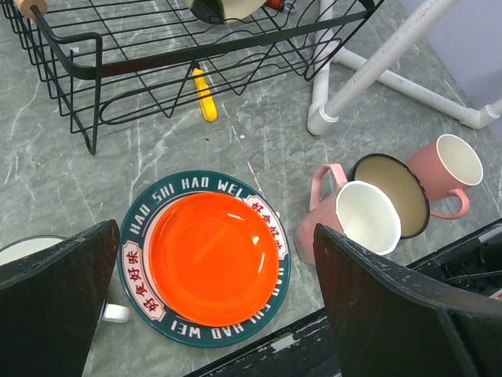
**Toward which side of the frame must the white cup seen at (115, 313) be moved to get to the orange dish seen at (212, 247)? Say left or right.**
right

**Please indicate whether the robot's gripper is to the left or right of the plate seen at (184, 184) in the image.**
right

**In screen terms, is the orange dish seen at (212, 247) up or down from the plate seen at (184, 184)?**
down

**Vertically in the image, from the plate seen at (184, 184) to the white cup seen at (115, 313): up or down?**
down

